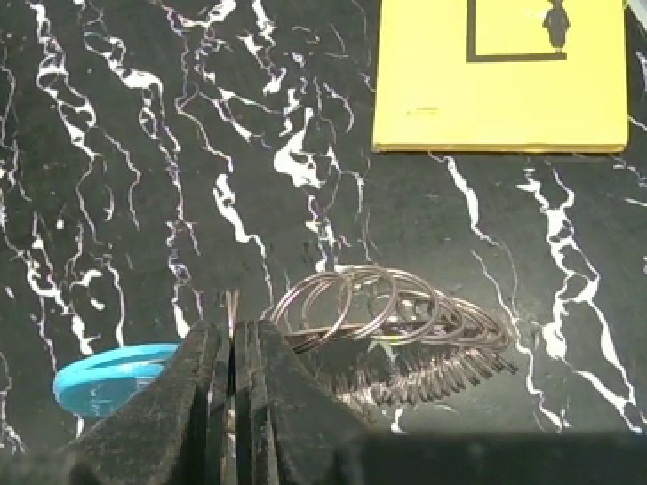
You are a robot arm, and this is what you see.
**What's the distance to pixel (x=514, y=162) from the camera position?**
45.0 centimetres

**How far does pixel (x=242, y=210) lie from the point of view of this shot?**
46.6 centimetres

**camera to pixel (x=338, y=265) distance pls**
44.6 centimetres

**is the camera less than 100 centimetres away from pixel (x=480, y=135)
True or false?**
True

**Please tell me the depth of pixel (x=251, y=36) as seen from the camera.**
50.4 centimetres

